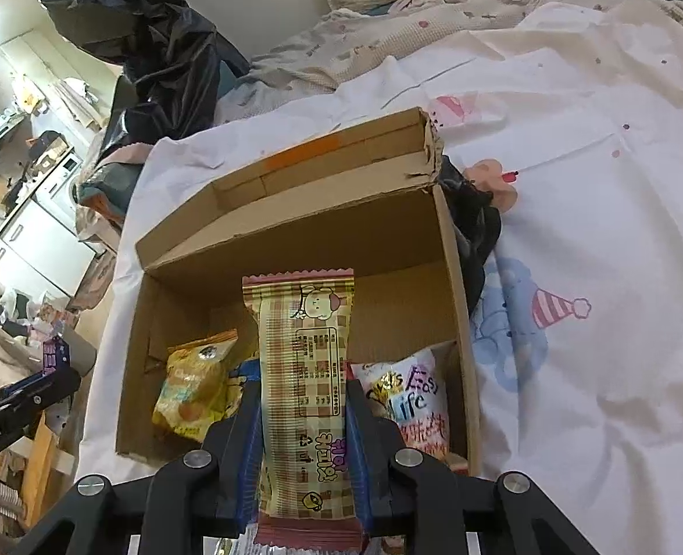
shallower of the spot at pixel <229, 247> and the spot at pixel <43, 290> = the spot at pixel <229, 247>
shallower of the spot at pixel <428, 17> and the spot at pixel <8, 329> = the spot at pixel <428, 17>
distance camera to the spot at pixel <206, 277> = 327mm
